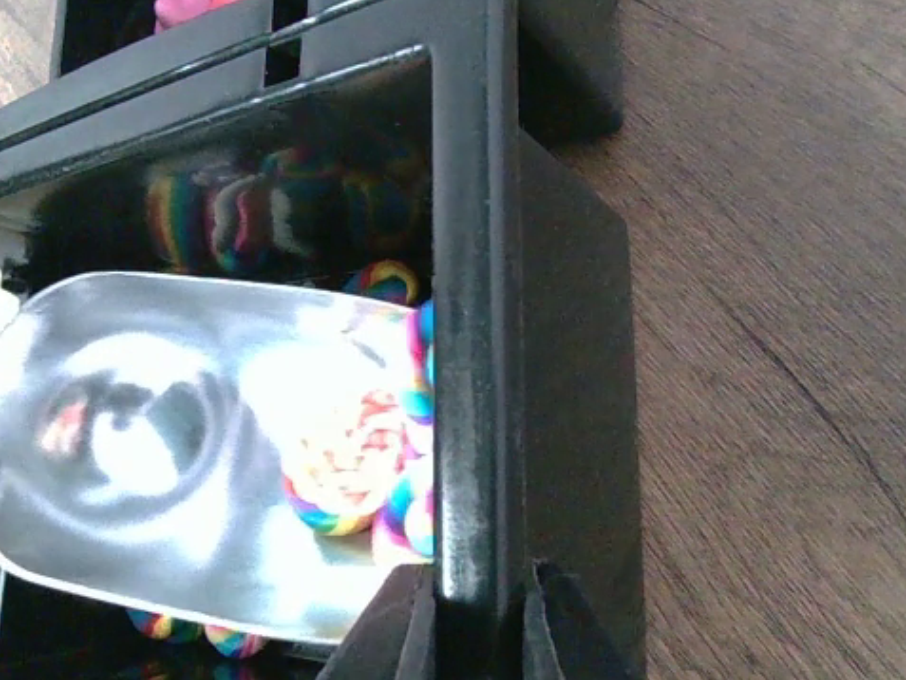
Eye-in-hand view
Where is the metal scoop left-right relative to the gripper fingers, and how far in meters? left: 0.069
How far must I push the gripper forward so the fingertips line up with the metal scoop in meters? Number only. 0.051
